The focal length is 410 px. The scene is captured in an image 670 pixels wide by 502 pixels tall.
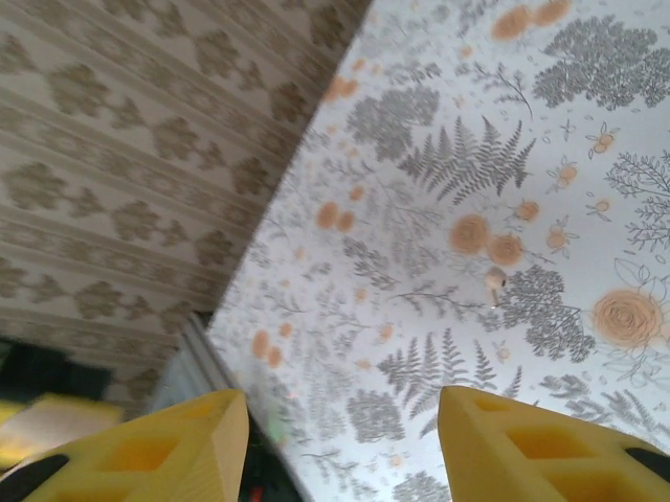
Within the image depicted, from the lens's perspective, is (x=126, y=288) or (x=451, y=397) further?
(x=126, y=288)

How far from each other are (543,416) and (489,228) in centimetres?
33.0

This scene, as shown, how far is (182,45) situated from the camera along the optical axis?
579 millimetres

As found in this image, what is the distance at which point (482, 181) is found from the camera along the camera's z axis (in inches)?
15.84

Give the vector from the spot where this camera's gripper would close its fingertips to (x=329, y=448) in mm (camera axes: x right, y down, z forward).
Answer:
(-11, 176, 342)

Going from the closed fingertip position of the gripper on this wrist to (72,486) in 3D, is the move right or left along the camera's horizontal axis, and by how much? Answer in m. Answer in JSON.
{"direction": "left", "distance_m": 0.038}

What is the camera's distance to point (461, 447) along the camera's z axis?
78 mm

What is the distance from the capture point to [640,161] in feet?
1.017

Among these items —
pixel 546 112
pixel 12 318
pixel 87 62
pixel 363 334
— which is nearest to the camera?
pixel 546 112

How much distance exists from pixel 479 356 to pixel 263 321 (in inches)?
12.88

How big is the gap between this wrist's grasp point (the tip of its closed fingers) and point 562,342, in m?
0.279

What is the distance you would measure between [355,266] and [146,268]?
37.8cm

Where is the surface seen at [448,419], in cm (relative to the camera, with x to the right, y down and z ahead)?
(2.3, 3.6, 8.6)

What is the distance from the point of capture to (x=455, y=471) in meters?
0.082

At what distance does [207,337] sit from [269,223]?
0.218m

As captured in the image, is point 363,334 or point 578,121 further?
point 363,334

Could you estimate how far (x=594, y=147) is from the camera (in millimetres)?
337

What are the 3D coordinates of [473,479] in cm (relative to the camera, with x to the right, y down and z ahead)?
(2.4, 4.1, 7.2)

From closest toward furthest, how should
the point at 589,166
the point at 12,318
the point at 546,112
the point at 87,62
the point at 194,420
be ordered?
the point at 194,420 → the point at 589,166 → the point at 546,112 → the point at 87,62 → the point at 12,318

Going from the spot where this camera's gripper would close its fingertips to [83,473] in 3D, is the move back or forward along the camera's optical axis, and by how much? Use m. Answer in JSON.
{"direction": "back", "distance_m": 0.035}

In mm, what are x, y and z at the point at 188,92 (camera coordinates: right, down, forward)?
(-223, -236, 606)

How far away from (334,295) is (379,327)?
0.274 ft

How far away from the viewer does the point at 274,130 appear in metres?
0.704

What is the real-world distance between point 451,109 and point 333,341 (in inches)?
11.70

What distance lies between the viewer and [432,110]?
18.82 inches

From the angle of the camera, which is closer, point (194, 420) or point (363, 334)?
point (194, 420)

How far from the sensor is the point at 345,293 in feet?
1.599
